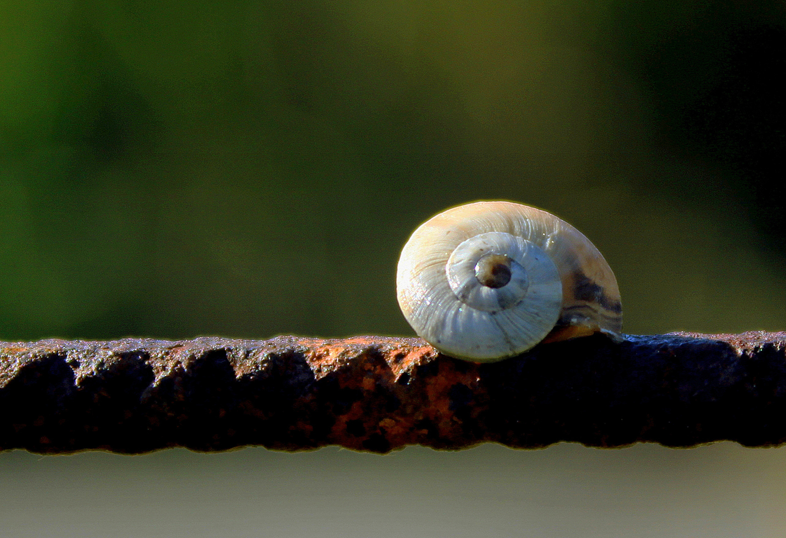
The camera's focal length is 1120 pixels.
Q: Please report the distance between the lens and the white snail shell at pixel (503, 281). Roughly is fine.
A: 75 millimetres
Q: The white snail shell at pixel (503, 281) from pixel (193, 386), distance? Roughly is fine.
A: 23 millimetres
Q: Pixel (592, 396) — depth? Roughly is fine.
A: 76 millimetres
Q: In this photo, does pixel (193, 386) lie less than 100 millimetres from the point the shot was taken from? Write 1 for yes and 0 for no.
A: 1
Q: How far into the scene is pixel (645, 427), counting from the camera? Roughly is fine.
A: 77 millimetres
Q: How far into the scene is pixel (21, 367), counting from the camera? Roughly is fine.
A: 78 millimetres
Q: In three-dimensional space, how far apart are pixel (21, 367) and pixel (645, 427)? Roughly is fine.
A: 44 millimetres
